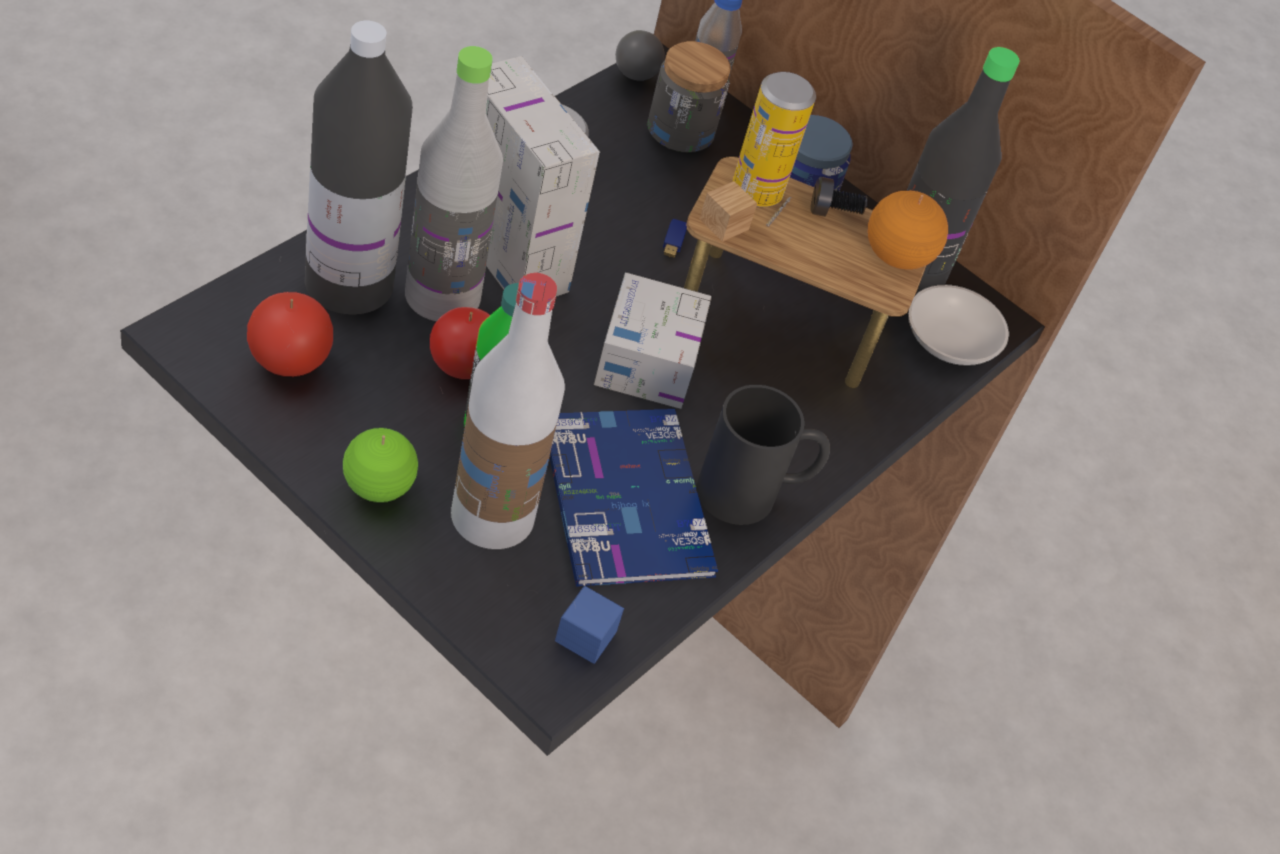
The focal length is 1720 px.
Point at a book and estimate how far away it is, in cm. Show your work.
Pixel: (629, 498)
Edges: (561, 511), (694, 483)
Apparent size = sqrt((694 - 561)^2 + (511 - 483)^2) = 136 px
Actual size: about 13.2 cm
Depth = focal length * actual size / apparent size = 1720 * 13.2 / 136 = 166.9 cm
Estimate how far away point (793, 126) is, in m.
1.63
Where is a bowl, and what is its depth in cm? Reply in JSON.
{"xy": [957, 325], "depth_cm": 183.2}
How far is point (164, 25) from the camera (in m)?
3.23
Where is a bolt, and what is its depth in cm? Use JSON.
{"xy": [834, 199], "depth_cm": 170.5}
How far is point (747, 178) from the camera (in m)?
1.69
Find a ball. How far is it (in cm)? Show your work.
Pixel: (639, 55)
Edges: (622, 38), (656, 72)
Apparent size = sqrt((656 - 622)^2 + (72 - 38)^2) = 48 px
Actual size: about 5.4 cm
Depth = focal length * actual size / apparent size = 1720 * 5.4 / 48 = 193.5 cm
